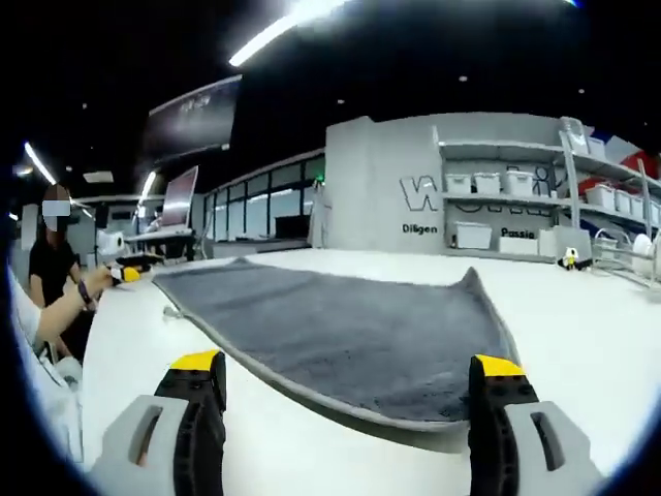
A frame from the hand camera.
Where along the depth axis is the point at (297, 277), counting from the camera in meters? Number only.
=> 0.48
Quick one: depth of the point at (278, 296) in meters? Number only.
=> 0.34
Tell me the distance between the camera and the point at (416, 147). Report lengths in meters. Number only.
=> 2.57
Please tell me the depth of the point at (371, 146) as seen from the camera. Report lengths in meters. Number only.
=> 2.78
How far from the point at (371, 146) is the point at (442, 213) in meters? Number only.
=> 1.54
Which object has the greater depth, the point at (459, 208) or the point at (442, 213)?
=> point at (459, 208)
